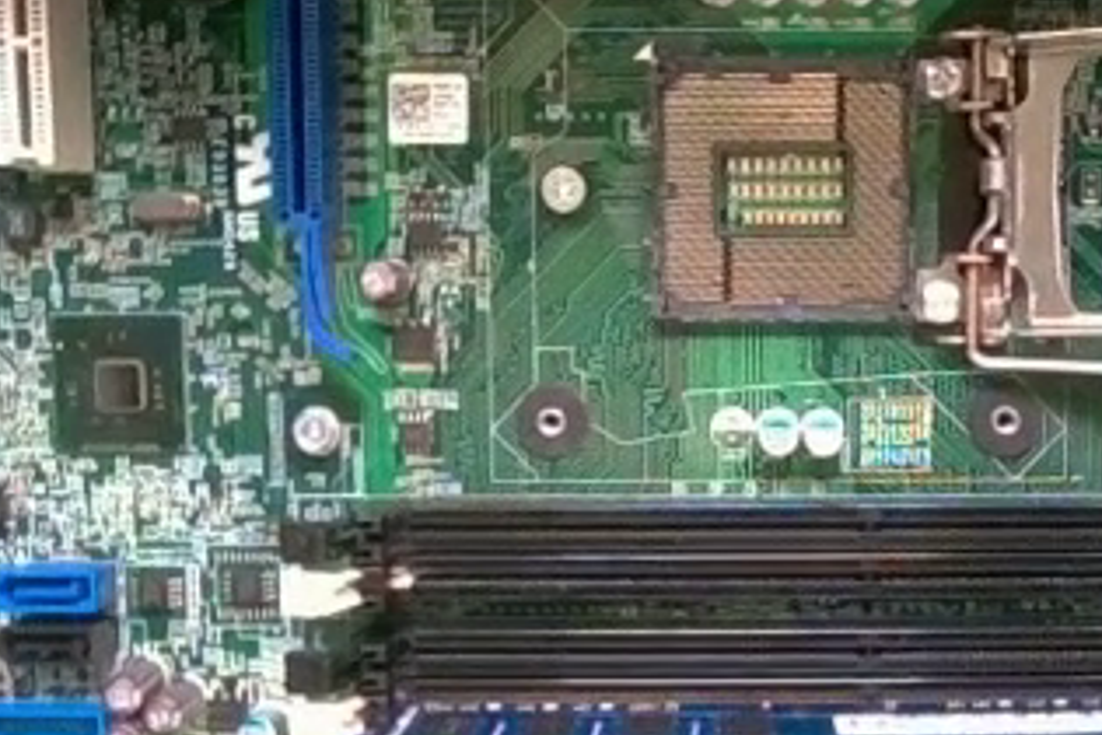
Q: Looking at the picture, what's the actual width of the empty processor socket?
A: around 3.9 centimetres
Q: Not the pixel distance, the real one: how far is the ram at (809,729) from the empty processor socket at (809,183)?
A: around 8.6 centimetres
